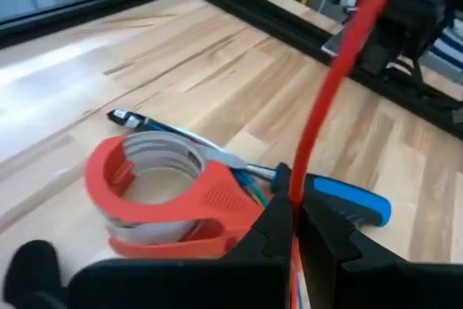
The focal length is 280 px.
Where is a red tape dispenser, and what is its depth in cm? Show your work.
Position in the image: (187, 227)
Edges: (89, 194), (245, 194)
Size in the image = 245 − 89 = 156 px
Real size ≈ 10.3 cm
Distance from the camera = focal length × real size / size in the image = 280 × 10.3 / 156 = 18.5 cm
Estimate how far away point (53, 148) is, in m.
0.254
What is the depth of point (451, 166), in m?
0.384
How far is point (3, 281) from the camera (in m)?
0.172
